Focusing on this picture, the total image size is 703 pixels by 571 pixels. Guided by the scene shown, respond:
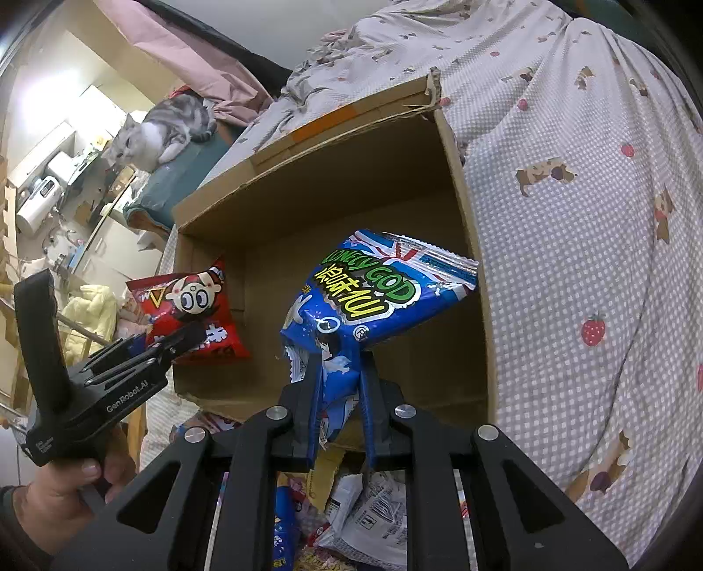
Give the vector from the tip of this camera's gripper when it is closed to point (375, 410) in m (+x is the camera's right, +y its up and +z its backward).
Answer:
(0.010, 0.000, 0.051)

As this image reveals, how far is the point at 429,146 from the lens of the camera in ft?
0.504

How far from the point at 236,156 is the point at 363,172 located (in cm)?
53.3

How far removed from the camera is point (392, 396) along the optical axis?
0.085 meters

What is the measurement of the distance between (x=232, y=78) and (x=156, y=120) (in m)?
0.472

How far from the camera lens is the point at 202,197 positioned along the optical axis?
29.6 cm

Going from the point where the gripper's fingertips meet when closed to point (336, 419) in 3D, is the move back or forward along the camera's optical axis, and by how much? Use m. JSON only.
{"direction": "back", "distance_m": 0.021}

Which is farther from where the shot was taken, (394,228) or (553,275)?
(394,228)

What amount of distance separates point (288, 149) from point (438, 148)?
0.257 meters

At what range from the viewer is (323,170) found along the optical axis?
0.184 metres

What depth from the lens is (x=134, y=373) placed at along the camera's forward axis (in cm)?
11.9

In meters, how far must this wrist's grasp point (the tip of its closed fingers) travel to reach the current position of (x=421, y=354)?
0.099

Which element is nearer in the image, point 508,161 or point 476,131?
point 508,161

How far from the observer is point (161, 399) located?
37.3 centimetres

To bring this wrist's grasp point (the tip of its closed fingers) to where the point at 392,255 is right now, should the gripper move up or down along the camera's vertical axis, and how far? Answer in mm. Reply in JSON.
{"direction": "up", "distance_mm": 55}

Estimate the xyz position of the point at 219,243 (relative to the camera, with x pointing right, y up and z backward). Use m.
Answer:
(-0.145, 0.059, -0.300)

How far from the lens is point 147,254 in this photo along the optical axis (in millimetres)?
2203

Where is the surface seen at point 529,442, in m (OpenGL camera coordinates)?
(0.129, -0.102, -0.129)

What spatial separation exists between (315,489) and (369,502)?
3.9 centimetres

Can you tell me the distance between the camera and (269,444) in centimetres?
6.5

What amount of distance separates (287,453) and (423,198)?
8.80 inches

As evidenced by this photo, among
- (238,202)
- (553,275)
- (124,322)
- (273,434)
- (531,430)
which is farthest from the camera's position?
(124,322)

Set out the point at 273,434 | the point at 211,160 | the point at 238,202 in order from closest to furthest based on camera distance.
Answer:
the point at 273,434, the point at 238,202, the point at 211,160

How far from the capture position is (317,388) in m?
0.090

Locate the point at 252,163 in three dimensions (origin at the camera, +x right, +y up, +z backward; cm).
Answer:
(-13.7, 20.1, -37.3)

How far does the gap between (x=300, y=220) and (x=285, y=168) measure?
90 millimetres

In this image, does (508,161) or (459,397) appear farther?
(508,161)
